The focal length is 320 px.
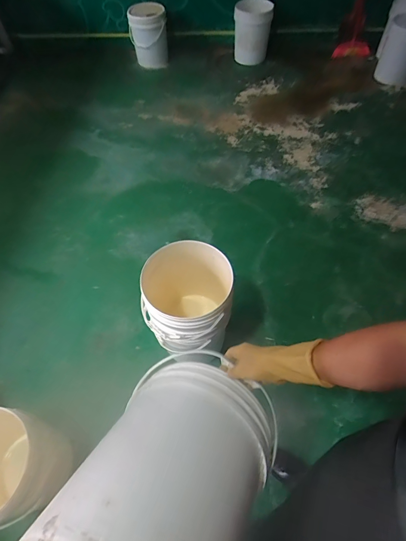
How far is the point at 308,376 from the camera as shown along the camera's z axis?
53.4 centimetres

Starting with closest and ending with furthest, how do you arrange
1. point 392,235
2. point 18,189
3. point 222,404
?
point 222,404, point 392,235, point 18,189

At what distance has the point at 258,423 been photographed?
0.650m

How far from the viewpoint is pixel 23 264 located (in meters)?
1.782

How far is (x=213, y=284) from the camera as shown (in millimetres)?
1426

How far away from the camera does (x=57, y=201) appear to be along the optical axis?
2.091 m

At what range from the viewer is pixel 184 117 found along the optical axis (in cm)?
253.1

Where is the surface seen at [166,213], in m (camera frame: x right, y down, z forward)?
(-0.227, -0.355, 2.003)

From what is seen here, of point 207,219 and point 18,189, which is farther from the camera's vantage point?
point 18,189

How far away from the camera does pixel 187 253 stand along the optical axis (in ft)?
4.091

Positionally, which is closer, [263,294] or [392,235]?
[263,294]

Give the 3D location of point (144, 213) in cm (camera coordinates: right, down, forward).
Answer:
(-36.3, -35.2, 201.6)

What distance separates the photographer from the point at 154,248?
1.913 metres

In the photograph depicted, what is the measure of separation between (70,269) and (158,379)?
4.066 ft

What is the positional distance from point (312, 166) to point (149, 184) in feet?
3.604

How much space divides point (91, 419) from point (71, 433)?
0.087m

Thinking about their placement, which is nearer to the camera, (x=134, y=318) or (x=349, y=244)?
(x=134, y=318)

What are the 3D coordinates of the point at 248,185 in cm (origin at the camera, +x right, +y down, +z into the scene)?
(30.3, -56.6, 216.0)

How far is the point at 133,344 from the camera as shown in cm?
152.7

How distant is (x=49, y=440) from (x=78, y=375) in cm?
33.6

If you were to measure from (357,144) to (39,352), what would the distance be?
2325 millimetres

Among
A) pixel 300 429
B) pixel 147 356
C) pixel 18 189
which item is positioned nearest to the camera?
pixel 300 429

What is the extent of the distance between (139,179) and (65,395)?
1272 mm
